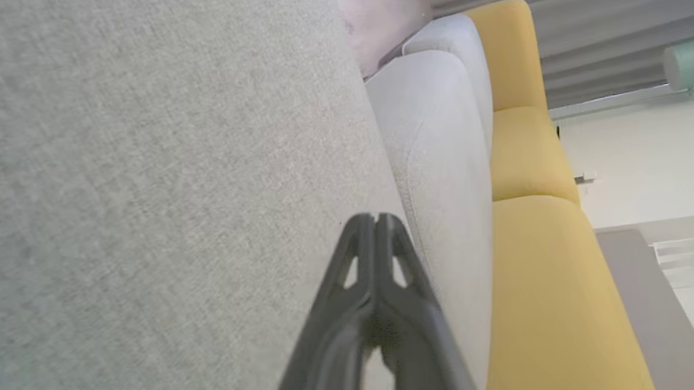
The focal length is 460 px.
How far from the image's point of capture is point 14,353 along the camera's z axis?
118mm

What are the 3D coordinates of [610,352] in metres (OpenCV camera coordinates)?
(0.558, 0.335, 0.937)

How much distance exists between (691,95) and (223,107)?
3.591 metres

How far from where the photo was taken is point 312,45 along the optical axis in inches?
12.25

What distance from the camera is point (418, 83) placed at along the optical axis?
104.7cm

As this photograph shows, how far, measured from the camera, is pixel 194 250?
175 millimetres

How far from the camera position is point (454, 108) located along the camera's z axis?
1071 millimetres

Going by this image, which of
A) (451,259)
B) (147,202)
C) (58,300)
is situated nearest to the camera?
(58,300)

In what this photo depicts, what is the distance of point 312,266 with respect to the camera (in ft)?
0.813

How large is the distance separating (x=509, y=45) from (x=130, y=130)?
107.92 inches

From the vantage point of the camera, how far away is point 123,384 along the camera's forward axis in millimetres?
142

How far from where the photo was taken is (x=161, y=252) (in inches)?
6.38

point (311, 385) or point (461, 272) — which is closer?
point (311, 385)

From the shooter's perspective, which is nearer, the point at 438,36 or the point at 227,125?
the point at 227,125

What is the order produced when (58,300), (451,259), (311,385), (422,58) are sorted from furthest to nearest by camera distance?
(422,58) > (451,259) > (58,300) > (311,385)

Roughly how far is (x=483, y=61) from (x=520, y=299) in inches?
57.26

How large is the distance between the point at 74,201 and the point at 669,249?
2.141 metres

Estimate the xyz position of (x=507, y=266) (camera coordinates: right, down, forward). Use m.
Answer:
(0.464, 0.205, 1.303)

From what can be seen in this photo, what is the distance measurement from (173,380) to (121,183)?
0.225 ft

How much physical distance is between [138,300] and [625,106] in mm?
3547

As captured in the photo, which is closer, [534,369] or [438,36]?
[534,369]

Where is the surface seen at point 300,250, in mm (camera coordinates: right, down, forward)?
(-24, 29, 241)

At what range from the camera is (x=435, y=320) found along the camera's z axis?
7.3cm
